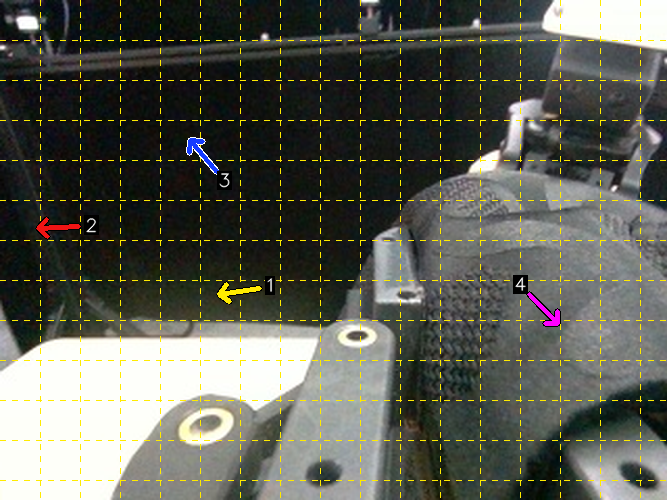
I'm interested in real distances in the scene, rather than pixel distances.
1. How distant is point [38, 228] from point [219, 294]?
0.54 metres
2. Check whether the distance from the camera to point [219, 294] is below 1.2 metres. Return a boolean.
false
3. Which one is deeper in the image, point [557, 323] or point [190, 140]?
point [190, 140]
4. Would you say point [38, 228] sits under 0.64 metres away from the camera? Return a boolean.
false
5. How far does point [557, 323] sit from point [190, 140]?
1.38 metres
